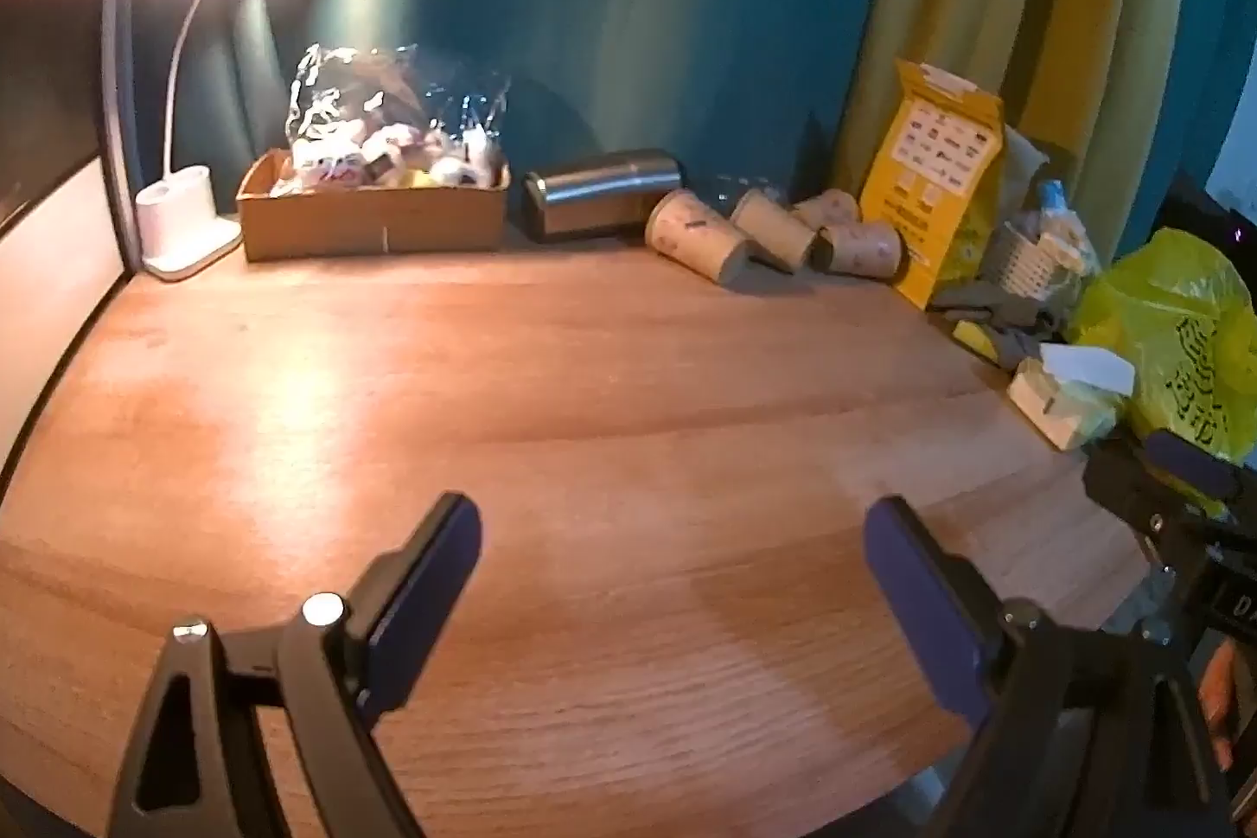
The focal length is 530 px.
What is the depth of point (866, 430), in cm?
37.8
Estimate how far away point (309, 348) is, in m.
0.31
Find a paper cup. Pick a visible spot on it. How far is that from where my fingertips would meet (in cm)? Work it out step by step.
Where the fingertips would meet: pixel (665, 503), depth ≈ 13.1 cm
Paper cup: pixel (687, 228), depth ≈ 48.5 cm
Forward = object depth − fingertip depth = 48.5 − 13.1 = 35.4 cm
Right of the fingertips ≈ 2.0 cm
Down from the fingertips ≈ -16.1 cm
Straight-line distance = √(forward² + right² + down²) = √(35.4² + 2.0² + (-16.1)²) = 38.9 cm
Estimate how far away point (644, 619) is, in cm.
23.0
